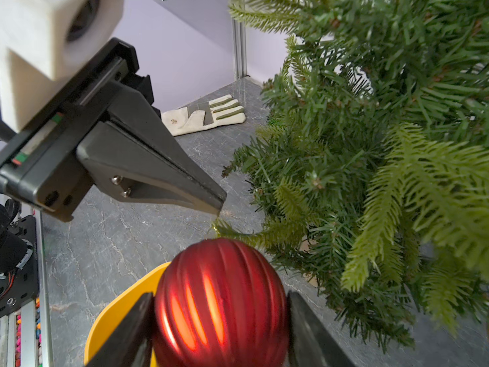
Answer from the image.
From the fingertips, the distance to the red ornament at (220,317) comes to 28 mm.
